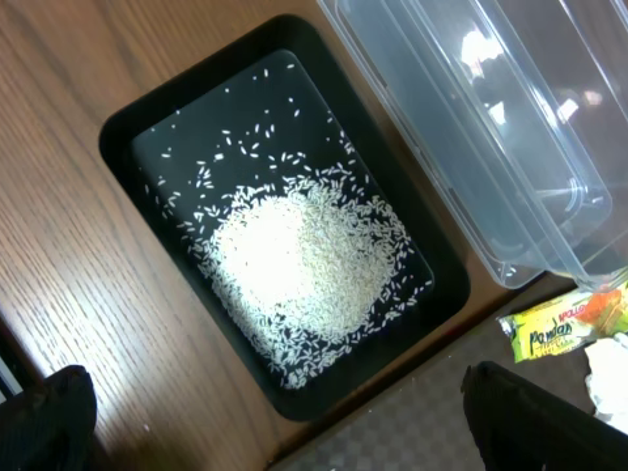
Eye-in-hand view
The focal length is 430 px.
**How far apart sideways are the gripper tips and the black tray at [283, 43], and in what direction in cm?**
0.5 centimeters right.

**What is the depth gap between the gripper fingertips and the black tray at [283, 43], along the approach direction only in cm?**
31.4 centimeters.

**In the hand cam, gripper up or down to aim squarely at the black tray at [283, 43]?**
Up.

